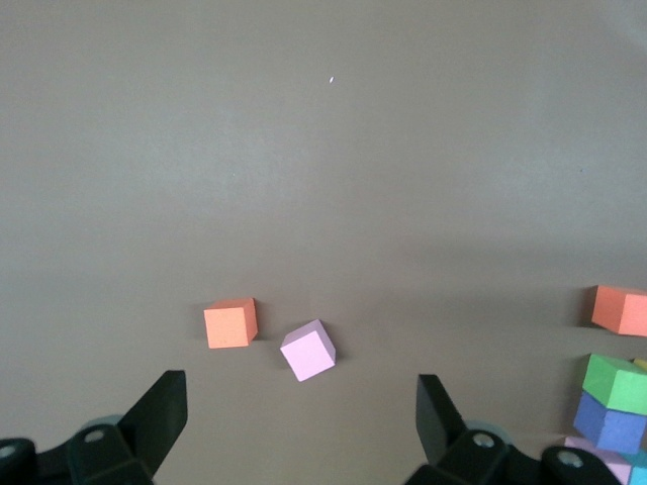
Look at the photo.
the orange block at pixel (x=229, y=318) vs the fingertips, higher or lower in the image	higher
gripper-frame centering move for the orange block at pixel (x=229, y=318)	13.4 cm left and 8.1 cm down
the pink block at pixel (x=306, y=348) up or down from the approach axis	down
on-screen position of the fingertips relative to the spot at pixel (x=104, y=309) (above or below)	below
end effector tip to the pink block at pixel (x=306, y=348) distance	42.3 cm
